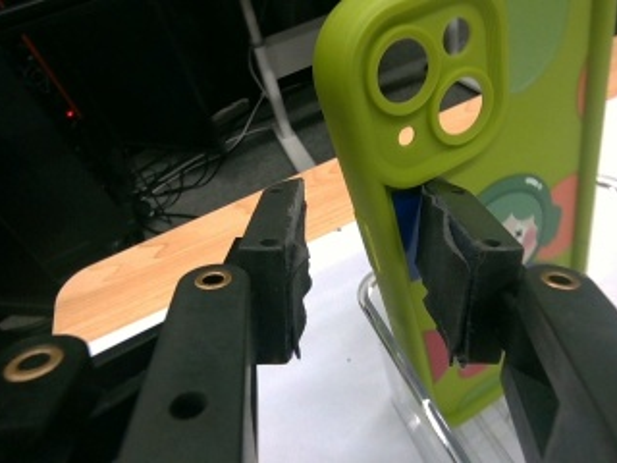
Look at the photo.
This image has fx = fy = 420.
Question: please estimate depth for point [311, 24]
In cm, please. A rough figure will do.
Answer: 150 cm.

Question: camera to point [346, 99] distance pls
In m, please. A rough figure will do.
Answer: 0.09 m.

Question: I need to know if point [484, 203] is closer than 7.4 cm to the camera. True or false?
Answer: False.

